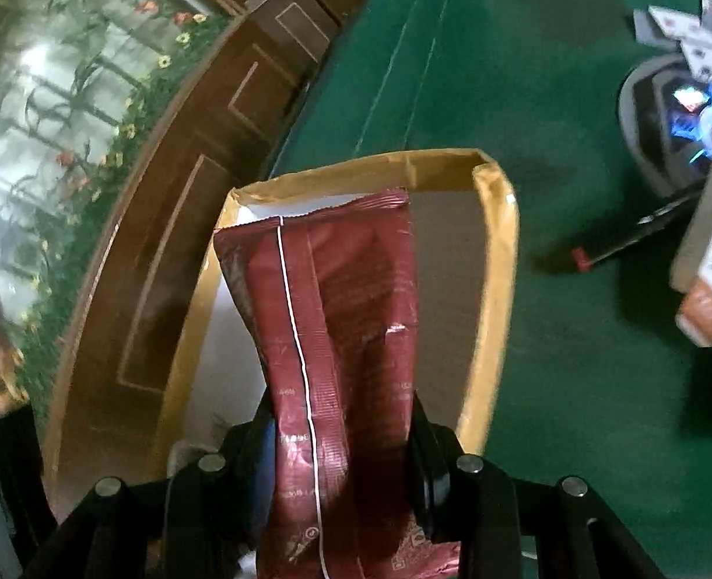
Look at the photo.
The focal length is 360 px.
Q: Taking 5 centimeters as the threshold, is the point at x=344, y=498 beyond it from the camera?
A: Yes
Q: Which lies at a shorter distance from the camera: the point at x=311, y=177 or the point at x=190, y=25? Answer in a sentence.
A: Comparing the point at x=311, y=177 with the point at x=190, y=25, the nearer to the camera is the point at x=311, y=177.
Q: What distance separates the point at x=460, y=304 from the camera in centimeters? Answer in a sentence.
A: The camera is separated from the point at x=460, y=304 by 19.0 centimeters.
